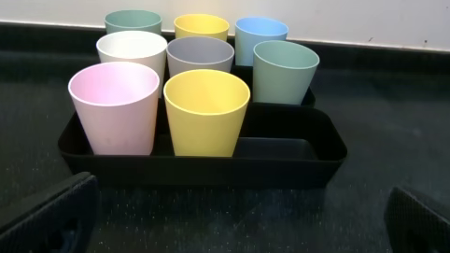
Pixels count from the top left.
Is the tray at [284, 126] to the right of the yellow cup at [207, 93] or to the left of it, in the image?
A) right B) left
A

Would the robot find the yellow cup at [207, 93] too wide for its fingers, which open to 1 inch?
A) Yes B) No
A

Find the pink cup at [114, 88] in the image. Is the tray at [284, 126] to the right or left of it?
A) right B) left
A

